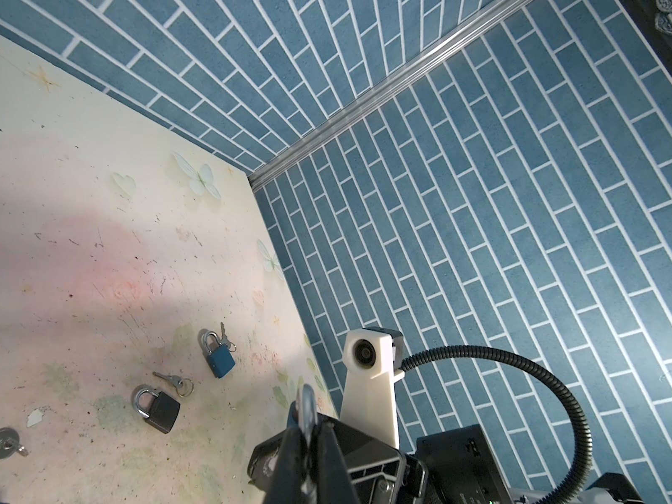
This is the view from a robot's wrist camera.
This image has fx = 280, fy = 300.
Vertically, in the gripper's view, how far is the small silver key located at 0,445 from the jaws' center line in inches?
down: 4.2
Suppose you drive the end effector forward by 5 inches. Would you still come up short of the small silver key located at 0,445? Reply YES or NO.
NO
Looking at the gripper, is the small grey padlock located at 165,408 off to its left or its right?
left
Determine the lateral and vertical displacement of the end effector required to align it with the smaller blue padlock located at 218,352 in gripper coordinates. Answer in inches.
left: 5.0 / down: 7.7
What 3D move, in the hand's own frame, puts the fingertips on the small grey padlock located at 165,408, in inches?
left: 6.1 / down: 6.9 / forward: 6.3
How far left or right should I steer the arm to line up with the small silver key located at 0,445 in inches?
left: 8.8
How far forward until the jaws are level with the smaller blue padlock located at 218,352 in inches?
10.5
